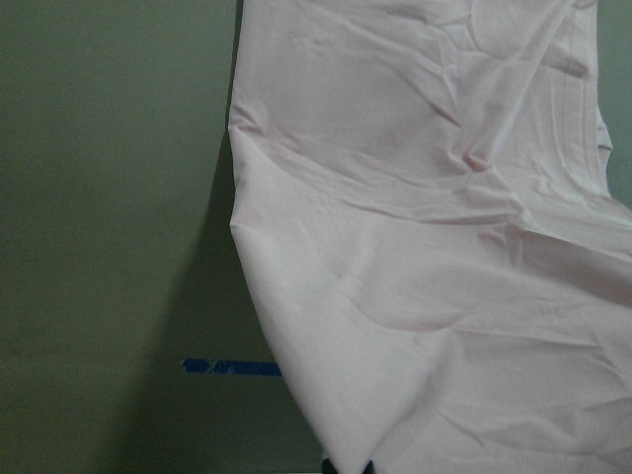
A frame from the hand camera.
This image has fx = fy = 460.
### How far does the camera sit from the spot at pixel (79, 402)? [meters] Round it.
Roughly 0.31 m

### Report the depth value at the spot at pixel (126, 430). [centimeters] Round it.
Roughly 32 cm

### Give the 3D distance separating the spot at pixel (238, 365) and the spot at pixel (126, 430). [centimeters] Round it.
Roughly 9 cm

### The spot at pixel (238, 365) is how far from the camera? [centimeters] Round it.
Roughly 34 cm

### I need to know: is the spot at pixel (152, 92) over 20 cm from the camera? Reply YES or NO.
YES

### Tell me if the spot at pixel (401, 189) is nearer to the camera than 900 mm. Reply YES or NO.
YES

